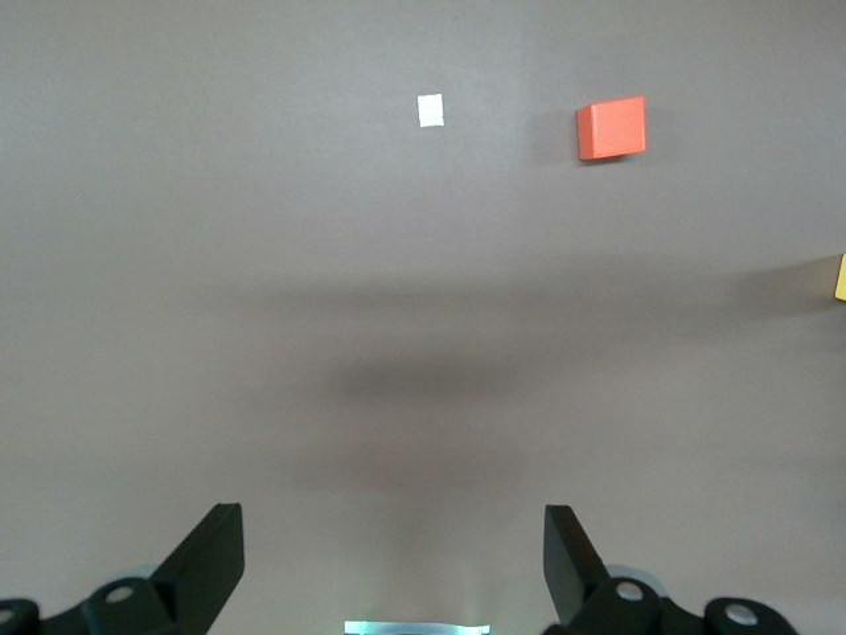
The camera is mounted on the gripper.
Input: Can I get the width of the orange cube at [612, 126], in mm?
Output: 60
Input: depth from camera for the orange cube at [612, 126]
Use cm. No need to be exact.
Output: 47
